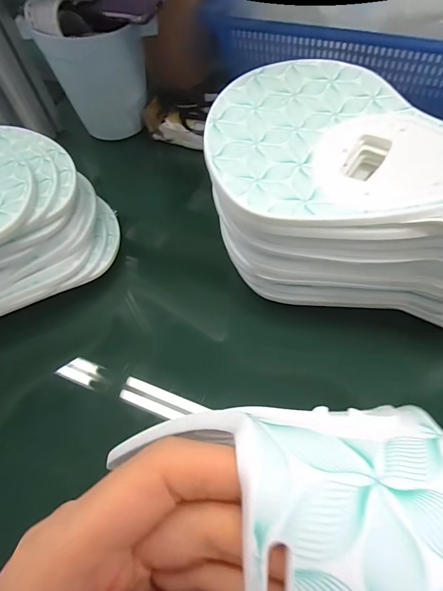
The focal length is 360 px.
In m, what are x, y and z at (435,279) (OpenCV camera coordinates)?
(0.165, -0.013, 0.278)

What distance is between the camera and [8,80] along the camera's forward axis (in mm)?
484

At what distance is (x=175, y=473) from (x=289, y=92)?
300 mm

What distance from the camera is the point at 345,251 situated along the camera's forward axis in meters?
0.275

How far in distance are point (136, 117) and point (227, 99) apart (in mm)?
282

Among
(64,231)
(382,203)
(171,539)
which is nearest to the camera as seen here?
(171,539)

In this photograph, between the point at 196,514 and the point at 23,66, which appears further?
the point at 23,66

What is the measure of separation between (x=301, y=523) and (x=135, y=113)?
547 mm

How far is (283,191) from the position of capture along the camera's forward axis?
0.253 meters

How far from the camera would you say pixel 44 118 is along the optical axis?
1.750 feet

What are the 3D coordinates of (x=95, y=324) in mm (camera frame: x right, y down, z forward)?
(-168, 39, 479)

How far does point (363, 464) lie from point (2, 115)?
66.7 cm

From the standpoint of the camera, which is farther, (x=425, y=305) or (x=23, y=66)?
(x=23, y=66)

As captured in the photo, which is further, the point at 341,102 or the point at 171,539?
the point at 341,102

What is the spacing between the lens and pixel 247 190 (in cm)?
25.0

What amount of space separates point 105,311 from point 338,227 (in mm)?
337

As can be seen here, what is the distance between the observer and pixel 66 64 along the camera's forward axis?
439 millimetres

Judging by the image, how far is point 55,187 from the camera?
352 mm

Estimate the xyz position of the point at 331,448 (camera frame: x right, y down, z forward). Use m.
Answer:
(0.031, 0.044, 0.103)

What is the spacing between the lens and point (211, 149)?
26.3 centimetres

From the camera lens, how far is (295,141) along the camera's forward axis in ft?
0.904

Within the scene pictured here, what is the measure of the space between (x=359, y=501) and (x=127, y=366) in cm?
114.8

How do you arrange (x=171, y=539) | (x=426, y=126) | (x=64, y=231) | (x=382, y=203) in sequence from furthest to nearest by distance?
(x=64, y=231) → (x=426, y=126) → (x=382, y=203) → (x=171, y=539)
